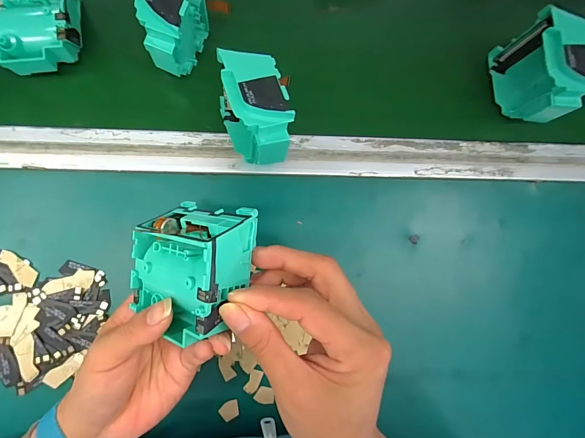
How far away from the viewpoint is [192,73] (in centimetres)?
32.0

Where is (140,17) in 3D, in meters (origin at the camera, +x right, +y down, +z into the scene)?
(-0.117, -0.154, 0.249)

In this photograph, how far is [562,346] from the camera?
52.5 cm

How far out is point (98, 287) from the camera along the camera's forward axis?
0.28 metres

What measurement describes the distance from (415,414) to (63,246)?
34.4 centimetres

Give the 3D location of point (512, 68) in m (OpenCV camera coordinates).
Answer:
(0.212, -0.148, 0.354)

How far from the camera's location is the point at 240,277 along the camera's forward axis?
0.647 ft

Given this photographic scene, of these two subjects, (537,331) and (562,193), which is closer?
(562,193)

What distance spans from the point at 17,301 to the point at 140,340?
0.530ft

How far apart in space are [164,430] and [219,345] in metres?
0.17

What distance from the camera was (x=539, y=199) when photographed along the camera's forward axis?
0.36 m

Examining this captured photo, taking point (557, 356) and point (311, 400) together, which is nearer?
point (311, 400)

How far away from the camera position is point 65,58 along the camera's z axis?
11.34 inches

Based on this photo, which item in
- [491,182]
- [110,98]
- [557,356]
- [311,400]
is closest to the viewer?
[311,400]

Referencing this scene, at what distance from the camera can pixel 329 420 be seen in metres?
0.18

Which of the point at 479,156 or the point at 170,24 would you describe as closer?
the point at 170,24

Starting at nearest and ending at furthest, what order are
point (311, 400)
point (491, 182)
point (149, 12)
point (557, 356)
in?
point (311, 400)
point (149, 12)
point (491, 182)
point (557, 356)

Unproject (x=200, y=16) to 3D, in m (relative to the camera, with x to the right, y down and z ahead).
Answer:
(-0.083, -0.180, 0.295)

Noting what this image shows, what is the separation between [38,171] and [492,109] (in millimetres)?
438

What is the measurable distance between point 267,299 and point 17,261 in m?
0.24

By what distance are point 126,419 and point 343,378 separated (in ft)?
0.48

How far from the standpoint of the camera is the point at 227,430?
29.2cm

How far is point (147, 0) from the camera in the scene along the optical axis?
0.796ft
